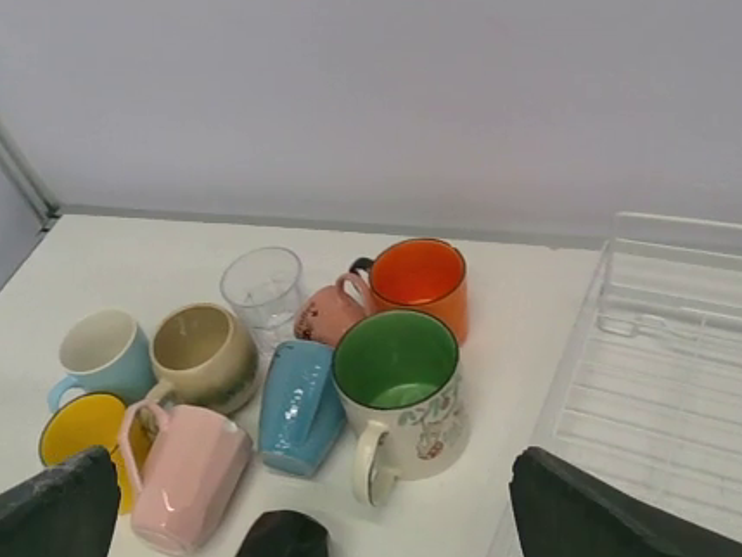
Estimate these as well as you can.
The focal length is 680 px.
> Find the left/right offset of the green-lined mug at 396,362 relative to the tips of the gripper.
Right by 66 millimetres.
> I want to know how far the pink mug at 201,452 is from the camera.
About 567 millimetres.
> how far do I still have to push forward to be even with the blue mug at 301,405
About 266 millimetres.
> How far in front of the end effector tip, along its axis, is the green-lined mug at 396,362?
About 301 millimetres.
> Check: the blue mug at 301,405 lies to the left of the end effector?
Yes.
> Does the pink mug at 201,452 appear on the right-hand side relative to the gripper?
No.
